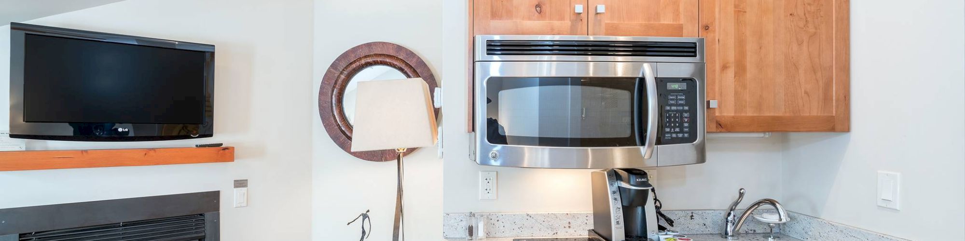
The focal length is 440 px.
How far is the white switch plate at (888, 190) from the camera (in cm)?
141.2
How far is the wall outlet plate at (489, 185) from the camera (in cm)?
168.8
